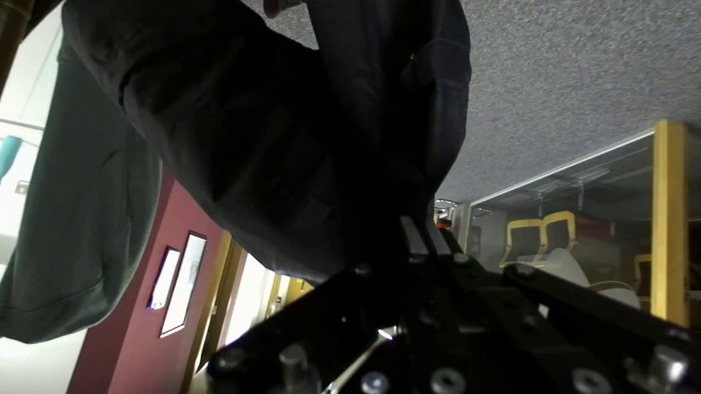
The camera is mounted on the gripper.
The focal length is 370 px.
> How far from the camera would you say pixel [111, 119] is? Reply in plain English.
Pixel [111, 119] appears at a camera distance of 1.6 feet.
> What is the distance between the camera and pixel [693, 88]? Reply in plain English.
Measured from the camera, pixel [693, 88] is 6.6 feet away.
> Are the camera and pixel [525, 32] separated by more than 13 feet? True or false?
False.
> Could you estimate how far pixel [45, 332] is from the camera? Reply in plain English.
The distance from the camera to pixel [45, 332] is 1.6 feet.
